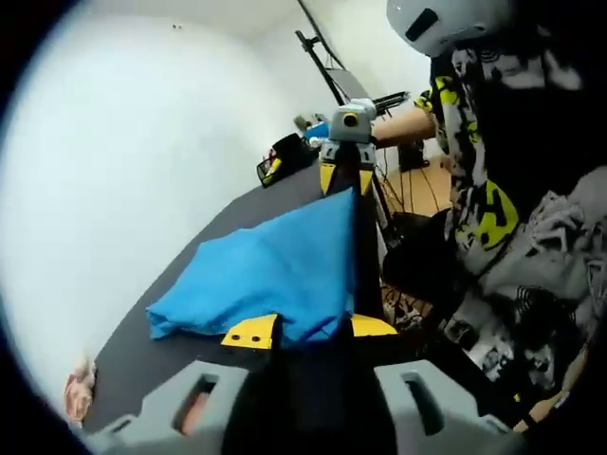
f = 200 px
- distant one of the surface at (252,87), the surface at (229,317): surface at (252,87)
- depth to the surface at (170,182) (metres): 0.66
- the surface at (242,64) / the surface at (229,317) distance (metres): 2.13
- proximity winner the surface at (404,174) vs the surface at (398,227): surface at (398,227)
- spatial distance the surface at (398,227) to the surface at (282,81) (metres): 2.20
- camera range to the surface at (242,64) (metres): 1.38
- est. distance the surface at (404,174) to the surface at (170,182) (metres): 2.45
